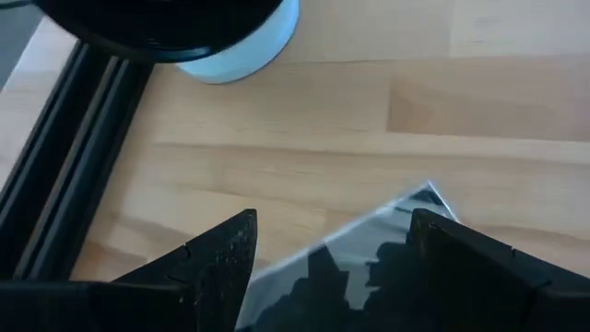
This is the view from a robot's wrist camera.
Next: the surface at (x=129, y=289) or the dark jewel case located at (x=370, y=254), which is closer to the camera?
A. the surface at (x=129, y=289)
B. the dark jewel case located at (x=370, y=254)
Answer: A
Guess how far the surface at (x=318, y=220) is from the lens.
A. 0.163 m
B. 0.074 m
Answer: A
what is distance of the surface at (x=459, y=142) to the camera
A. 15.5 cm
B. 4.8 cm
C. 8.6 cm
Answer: A
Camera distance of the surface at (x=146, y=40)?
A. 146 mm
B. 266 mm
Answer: A
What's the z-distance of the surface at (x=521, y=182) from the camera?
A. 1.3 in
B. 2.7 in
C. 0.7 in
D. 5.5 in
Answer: D
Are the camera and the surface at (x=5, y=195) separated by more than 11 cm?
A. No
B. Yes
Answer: B
